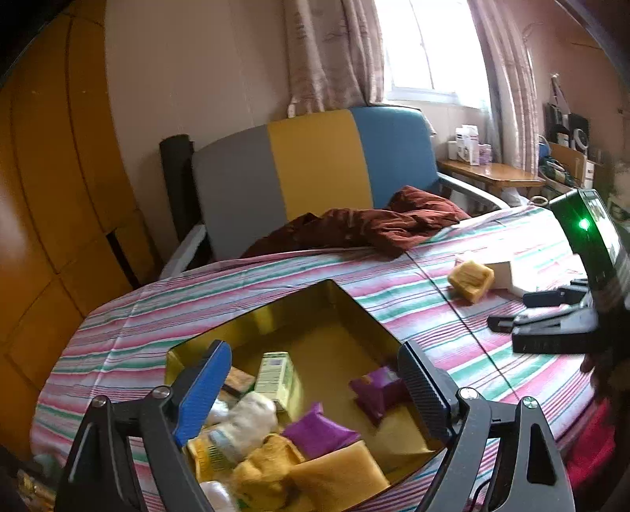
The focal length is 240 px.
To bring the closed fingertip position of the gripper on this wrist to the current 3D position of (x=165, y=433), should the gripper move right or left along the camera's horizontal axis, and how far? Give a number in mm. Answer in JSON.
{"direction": "left", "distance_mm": 45}

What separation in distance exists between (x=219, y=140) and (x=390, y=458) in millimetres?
1187

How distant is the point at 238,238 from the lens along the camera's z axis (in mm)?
1026

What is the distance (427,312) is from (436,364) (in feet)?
0.31

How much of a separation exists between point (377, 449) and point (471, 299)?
257 mm

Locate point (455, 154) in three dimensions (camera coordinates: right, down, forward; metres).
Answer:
(0.864, -0.740, 1.158)

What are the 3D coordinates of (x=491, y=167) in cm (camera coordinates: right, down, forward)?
(103.2, -62.9, 101.6)

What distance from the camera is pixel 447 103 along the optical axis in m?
1.06

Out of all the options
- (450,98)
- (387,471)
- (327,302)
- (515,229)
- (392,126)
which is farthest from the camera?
(450,98)

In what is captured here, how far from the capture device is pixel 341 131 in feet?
2.94

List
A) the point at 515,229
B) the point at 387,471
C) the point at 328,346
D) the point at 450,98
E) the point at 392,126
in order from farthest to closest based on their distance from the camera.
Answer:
the point at 450,98, the point at 392,126, the point at 515,229, the point at 328,346, the point at 387,471

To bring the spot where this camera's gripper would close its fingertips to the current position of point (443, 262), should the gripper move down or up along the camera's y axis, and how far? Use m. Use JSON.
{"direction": "up", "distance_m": 0.063}

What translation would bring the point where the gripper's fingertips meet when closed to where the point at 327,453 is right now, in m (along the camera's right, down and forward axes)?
(0.012, 0.124, 0.044)

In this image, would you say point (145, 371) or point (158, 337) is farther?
point (158, 337)

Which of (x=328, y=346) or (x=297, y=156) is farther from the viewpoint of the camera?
(x=297, y=156)

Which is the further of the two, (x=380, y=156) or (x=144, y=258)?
(x=144, y=258)

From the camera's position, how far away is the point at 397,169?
95.6 centimetres

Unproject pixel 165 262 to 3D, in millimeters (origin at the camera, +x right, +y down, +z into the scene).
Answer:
(-944, -87, 1337)

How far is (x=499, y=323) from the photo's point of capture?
16.4 cm

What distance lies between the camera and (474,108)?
106.4cm

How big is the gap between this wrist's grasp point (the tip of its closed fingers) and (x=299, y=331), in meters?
0.23

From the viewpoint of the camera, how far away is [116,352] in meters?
0.38

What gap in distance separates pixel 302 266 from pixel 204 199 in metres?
0.72

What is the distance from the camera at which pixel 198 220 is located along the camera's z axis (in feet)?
3.46

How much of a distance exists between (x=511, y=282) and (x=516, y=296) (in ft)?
0.11

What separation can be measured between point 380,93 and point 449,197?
28.88 inches

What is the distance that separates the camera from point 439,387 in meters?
0.08
